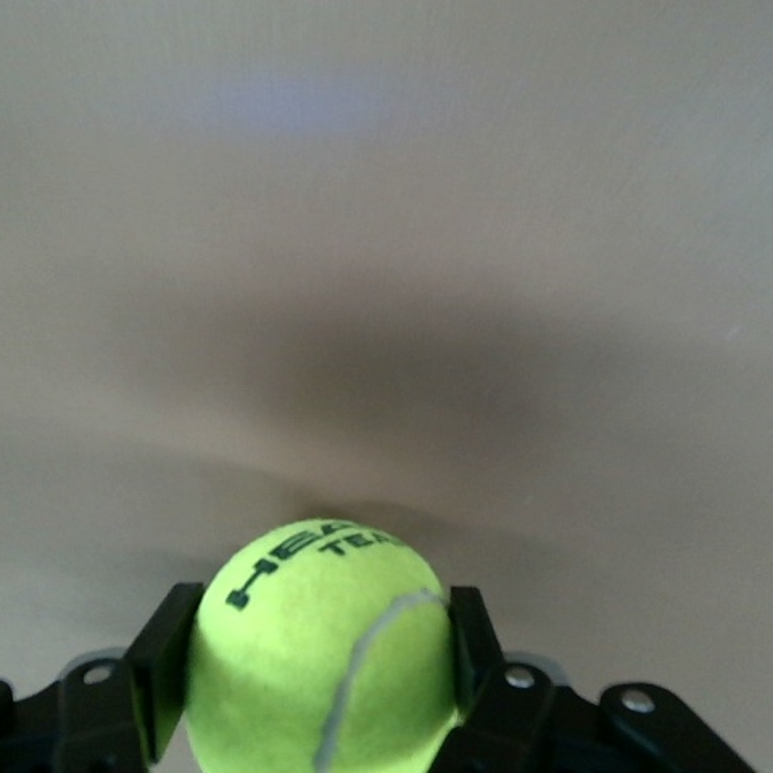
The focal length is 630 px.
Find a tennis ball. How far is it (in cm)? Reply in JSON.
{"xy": [322, 653], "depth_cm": 11.6}
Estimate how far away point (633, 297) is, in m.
0.15
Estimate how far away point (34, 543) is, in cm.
16.5
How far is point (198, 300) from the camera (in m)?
0.14
